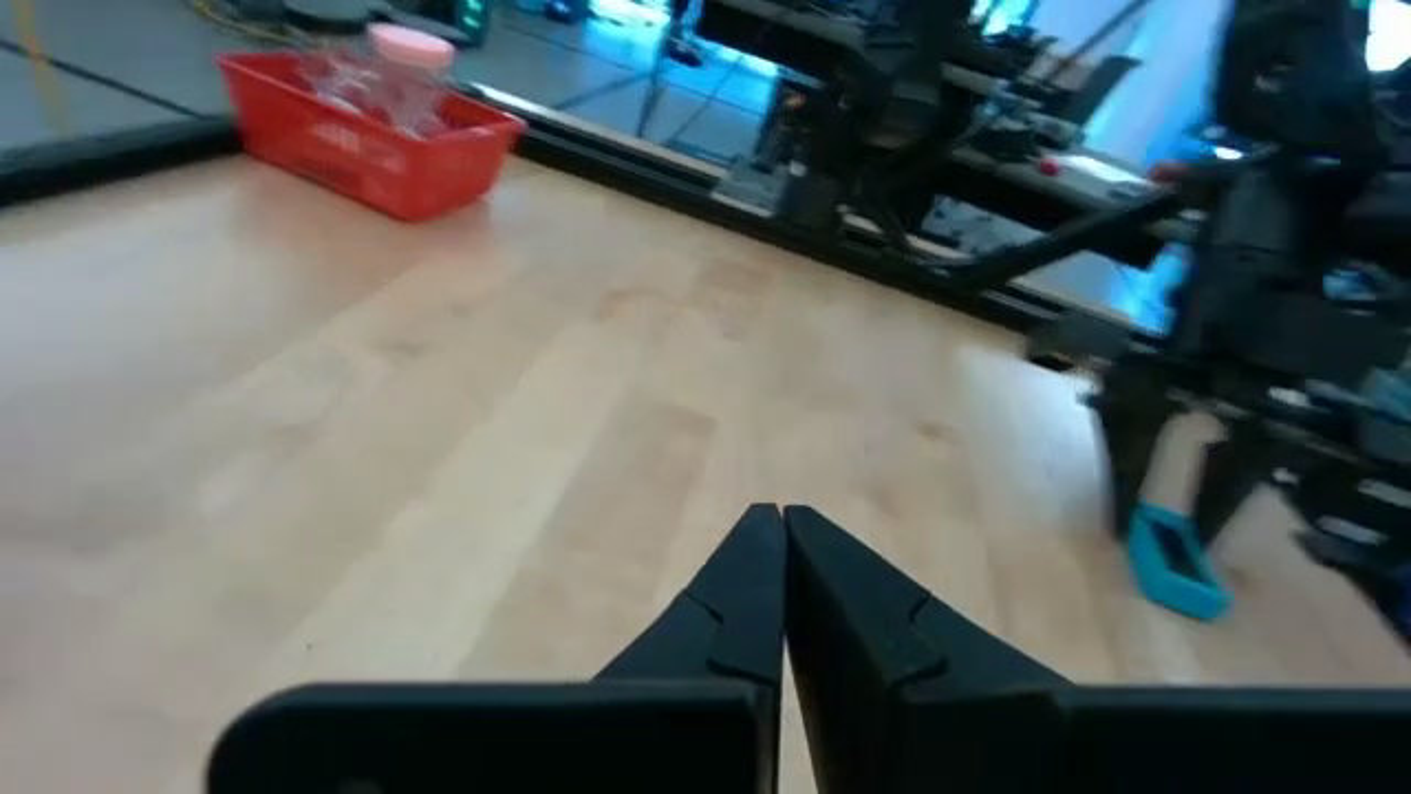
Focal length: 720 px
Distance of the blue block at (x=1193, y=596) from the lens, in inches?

12.9 inches.

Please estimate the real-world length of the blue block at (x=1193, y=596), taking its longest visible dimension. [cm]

6.0 centimetres.

